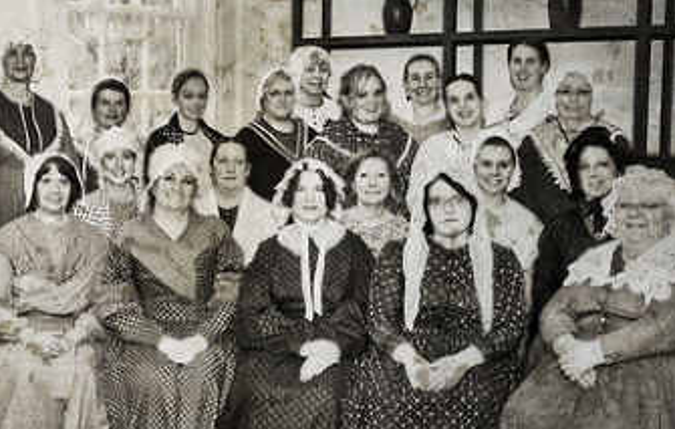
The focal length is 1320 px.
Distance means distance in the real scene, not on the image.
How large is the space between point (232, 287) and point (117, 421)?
65 cm

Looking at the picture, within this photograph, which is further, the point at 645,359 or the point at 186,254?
the point at 186,254

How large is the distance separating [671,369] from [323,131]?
2.01 meters

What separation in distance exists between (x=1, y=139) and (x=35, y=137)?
6.1 inches

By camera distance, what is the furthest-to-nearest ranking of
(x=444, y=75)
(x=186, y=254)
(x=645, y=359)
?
(x=444, y=75)
(x=186, y=254)
(x=645, y=359)

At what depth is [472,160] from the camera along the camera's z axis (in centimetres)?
483

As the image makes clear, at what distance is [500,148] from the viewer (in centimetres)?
469

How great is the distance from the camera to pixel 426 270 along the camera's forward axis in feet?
14.3

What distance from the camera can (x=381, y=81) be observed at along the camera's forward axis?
543cm

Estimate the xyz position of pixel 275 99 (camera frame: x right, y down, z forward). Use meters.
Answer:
(-0.26, -0.48, 5.52)

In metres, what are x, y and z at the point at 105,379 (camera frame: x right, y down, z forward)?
(-0.82, 0.59, 4.61)

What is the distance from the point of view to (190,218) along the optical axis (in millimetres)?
4807

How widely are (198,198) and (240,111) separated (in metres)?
0.87

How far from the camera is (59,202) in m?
4.85

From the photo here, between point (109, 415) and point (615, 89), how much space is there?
2803mm

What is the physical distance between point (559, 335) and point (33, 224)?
1.97 m

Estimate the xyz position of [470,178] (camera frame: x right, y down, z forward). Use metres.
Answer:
(0.46, -0.12, 4.70)

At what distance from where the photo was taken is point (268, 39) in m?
5.97

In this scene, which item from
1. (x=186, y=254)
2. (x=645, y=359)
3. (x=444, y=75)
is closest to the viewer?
(x=645, y=359)

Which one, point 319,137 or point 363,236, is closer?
point 363,236

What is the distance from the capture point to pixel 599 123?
562cm

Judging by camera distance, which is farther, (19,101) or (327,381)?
(19,101)

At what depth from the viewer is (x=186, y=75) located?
18.4ft
